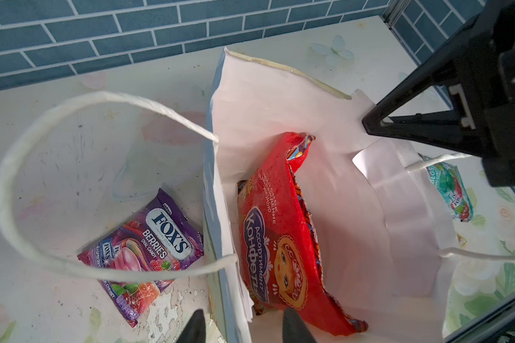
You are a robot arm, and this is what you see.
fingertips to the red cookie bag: 14.7 centimeters
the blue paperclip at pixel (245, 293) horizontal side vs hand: not in frame
